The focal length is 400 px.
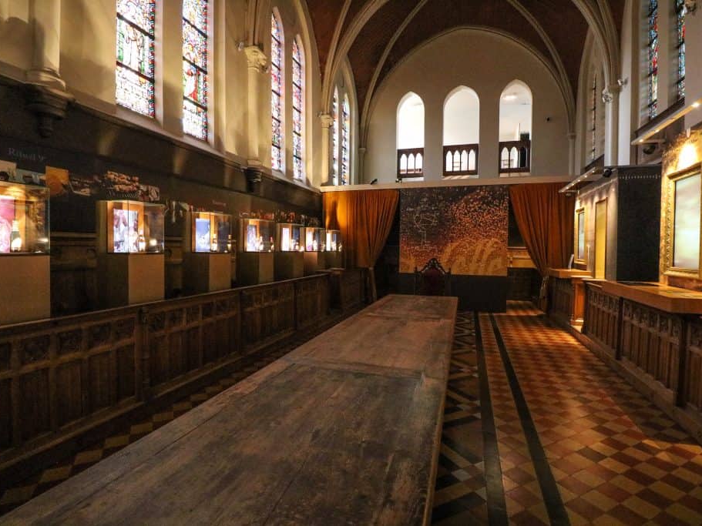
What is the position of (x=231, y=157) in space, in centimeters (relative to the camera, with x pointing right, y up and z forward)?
(-205, 182, 691)

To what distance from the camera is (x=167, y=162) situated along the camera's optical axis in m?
5.47

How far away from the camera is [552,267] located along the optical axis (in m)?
10.00

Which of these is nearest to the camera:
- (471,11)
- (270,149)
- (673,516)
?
(673,516)

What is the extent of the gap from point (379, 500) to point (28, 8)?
5.16 meters

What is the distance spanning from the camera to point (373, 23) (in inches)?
484

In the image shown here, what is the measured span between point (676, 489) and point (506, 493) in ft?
3.69

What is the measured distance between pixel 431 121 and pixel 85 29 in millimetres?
11117

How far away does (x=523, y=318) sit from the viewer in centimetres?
905

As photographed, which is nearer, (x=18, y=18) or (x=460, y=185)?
(x=18, y=18)

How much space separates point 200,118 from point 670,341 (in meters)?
6.89

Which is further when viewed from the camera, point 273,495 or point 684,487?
point 684,487

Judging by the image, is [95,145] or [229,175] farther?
[229,175]

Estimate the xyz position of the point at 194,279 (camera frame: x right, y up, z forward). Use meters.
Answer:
(-2.00, -0.22, 5.13)

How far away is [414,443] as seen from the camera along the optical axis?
1480 mm

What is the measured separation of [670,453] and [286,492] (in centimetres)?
329

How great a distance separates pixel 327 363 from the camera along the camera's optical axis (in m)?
2.55

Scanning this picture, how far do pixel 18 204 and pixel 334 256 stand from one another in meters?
7.85

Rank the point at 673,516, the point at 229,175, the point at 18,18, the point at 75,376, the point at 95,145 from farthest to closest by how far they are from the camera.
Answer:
the point at 229,175, the point at 95,145, the point at 18,18, the point at 75,376, the point at 673,516

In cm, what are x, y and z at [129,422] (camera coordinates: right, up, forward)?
(-193, -139, 351)

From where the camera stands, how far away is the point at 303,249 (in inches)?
321

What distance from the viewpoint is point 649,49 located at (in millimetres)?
7645

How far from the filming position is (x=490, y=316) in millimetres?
9291
